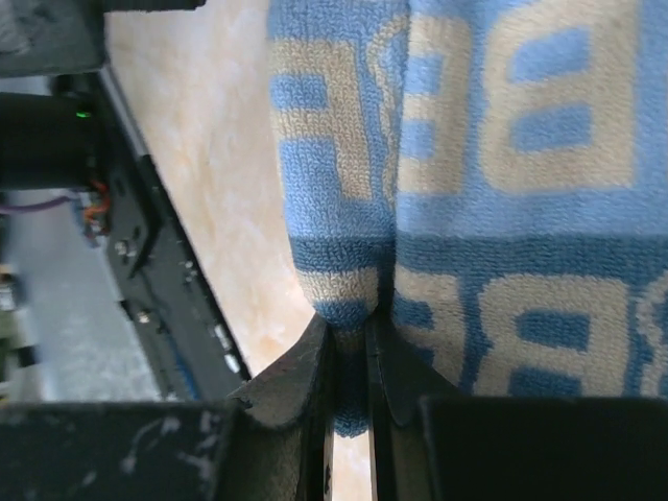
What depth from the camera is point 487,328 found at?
109 mm

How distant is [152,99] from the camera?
0.908 feet

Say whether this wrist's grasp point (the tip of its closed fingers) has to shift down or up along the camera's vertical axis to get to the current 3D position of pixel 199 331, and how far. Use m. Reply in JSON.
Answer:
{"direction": "down", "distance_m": 0.027}

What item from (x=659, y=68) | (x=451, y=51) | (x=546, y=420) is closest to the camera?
(x=546, y=420)

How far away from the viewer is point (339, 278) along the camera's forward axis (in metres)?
0.12

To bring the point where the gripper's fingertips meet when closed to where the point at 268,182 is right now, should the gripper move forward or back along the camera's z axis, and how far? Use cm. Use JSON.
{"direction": "forward", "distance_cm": 5.4}

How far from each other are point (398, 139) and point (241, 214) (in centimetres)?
12.4

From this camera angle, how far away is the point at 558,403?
0.03 meters

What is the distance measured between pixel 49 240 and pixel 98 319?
14.4cm

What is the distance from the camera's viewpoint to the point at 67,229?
1.462 feet

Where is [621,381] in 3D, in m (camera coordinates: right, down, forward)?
(0.061, 0.028, 0.091)

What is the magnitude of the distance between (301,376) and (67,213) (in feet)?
1.41

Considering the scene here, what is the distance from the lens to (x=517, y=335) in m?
0.11

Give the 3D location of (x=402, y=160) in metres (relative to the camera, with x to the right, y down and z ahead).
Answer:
(0.018, -0.023, 0.115)

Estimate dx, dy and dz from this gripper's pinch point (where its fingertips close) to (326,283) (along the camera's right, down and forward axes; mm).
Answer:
(-10, -13, -26)

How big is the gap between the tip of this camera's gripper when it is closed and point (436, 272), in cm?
4.3

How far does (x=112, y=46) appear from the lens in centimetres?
30.9

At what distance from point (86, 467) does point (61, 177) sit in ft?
1.08

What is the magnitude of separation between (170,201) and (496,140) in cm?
23.2

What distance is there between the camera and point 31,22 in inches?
3.15

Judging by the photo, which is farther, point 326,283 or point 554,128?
point 326,283

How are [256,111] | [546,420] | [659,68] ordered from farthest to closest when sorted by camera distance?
[256,111] → [659,68] → [546,420]

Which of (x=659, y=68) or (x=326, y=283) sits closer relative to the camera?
(x=659, y=68)

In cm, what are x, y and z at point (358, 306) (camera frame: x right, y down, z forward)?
(0.7, 1.5, 12.4)

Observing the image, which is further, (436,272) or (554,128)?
(436,272)

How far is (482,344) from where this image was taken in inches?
4.37

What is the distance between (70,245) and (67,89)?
6.43 inches
